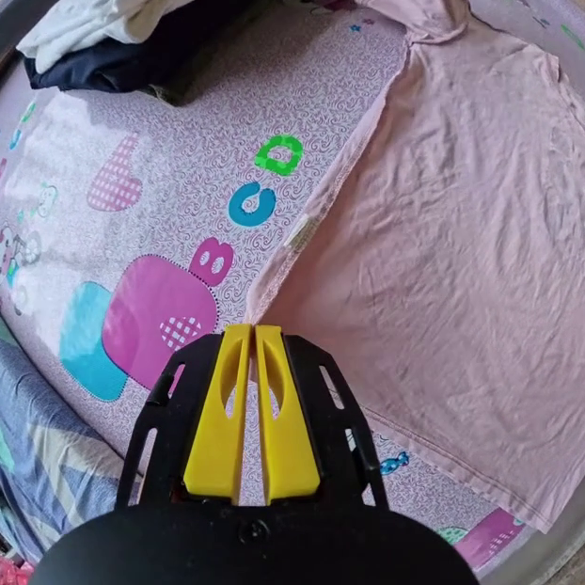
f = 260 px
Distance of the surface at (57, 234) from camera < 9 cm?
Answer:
Nope.
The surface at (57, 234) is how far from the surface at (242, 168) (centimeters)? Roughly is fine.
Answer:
About 24 cm.
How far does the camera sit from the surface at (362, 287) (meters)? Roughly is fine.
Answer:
About 0.21 m.
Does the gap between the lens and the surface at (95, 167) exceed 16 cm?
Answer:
Yep.
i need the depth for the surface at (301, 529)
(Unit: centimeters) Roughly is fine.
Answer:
About 4 cm.
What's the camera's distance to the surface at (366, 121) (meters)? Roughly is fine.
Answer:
About 0.21 m.
